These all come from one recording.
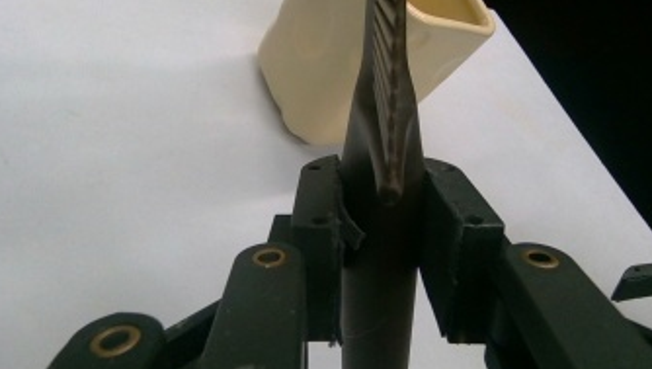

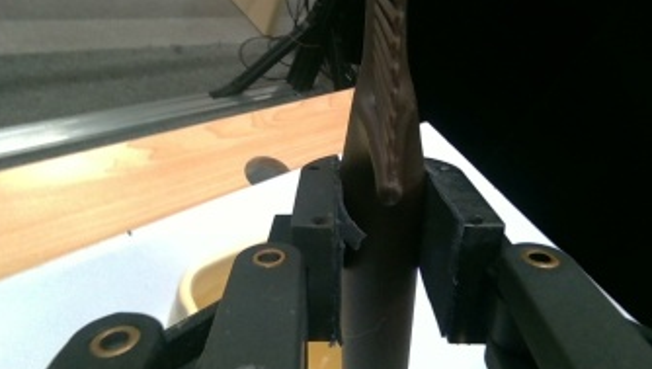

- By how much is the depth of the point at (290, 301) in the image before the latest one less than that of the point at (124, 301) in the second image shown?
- 214mm
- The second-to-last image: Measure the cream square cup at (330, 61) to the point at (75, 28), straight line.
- ~134mm
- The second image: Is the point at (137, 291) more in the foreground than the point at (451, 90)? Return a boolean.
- true
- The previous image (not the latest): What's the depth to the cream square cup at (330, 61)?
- ~211mm
